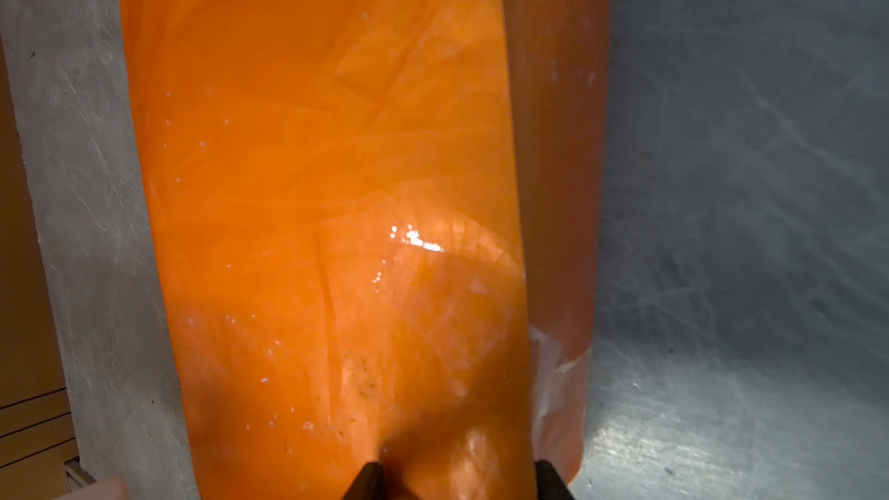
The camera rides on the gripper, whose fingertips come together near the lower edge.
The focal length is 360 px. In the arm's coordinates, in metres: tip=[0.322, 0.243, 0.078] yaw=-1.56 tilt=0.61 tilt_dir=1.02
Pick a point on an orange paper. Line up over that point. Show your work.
Orange paper: at (330, 182)
Where the gripper would land: (452, 478)
Gap right in the image ≈ -0.021 m
Gap up in the image ≈ 0.070 m
Image right, in the arm's axes = (cos(yaw), sin(yaw)) = (cos(-1.56), sin(-1.56)) = (0.011, -1.000)
Image up, in the arm's axes = (-sin(yaw), cos(yaw)) = (1.000, 0.011)
Move = gap right × image right + gap up × image up = -0.021 × (0.011, -1.000) + 0.070 × (1.000, 0.011) = (0.070, 0.022) m
New position = tip + move = (0.322, 0.243) + (0.070, 0.022) = (0.392, 0.265) m
Length of the move = √(0.070² + 0.022²) = 0.073 m
Lined up already (within 0.02 m)? 0.073 ≥ 0.02, so no
